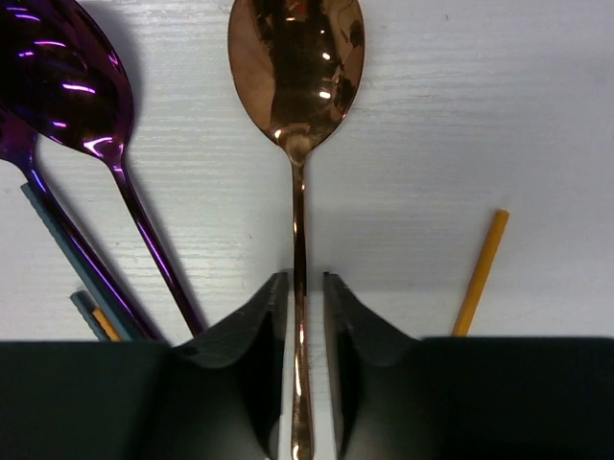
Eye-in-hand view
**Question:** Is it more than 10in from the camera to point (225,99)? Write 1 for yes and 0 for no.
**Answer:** 0

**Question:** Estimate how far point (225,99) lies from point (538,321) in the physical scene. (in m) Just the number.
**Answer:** 0.153

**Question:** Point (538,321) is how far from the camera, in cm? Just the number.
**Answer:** 15.8

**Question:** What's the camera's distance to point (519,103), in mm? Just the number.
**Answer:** 125

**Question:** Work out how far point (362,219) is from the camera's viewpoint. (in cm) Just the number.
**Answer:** 13.9

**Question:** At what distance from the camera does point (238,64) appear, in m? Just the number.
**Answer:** 0.112

